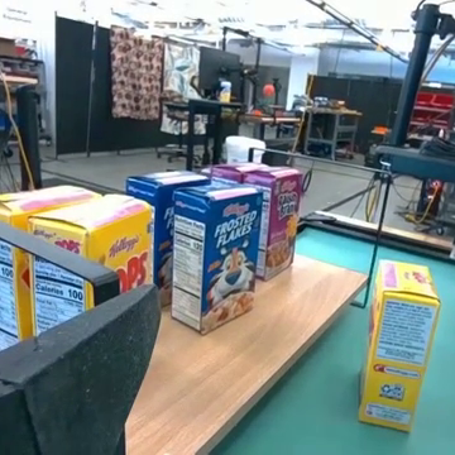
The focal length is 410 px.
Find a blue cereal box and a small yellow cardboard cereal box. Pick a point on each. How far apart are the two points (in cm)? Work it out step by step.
Blue cereal box: at (218, 209), depth ≈ 33.0 cm
Small yellow cardboard cereal box: at (1, 259), depth ≈ 23.9 cm
Offset across the image ≈ 11.9 cm
Depth offset = 33.0 - 23.9 = 9.1 cm
Straight-line distance = √(offset across the image² + depth offset²) = √(11.9² + 9.1²) = 15.0 cm
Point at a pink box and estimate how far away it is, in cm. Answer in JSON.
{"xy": [279, 181], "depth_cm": 45.1}
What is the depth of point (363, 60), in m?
4.280
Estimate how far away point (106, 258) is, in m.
0.246
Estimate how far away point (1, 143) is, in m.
2.866
